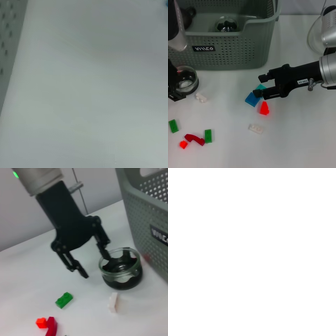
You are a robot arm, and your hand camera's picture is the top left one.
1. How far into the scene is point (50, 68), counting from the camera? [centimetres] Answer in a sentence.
From the lens, point (50, 68) is about 27.5 centimeters away.
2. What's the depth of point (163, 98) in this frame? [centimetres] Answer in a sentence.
Relative to the camera, point (163, 98) sits at a depth of 27.0 centimeters.
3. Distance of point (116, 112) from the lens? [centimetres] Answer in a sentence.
Looking through the camera, point (116, 112) is about 26.7 centimeters away.
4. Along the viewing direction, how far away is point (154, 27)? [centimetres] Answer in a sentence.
From the look of it, point (154, 27) is 28.4 centimeters from the camera.
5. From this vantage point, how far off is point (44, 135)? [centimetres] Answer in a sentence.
The distance between the camera and point (44, 135) comes out to 26.2 centimeters.
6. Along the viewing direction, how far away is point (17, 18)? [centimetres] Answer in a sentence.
The camera sees point (17, 18) at a depth of 25.1 centimeters.
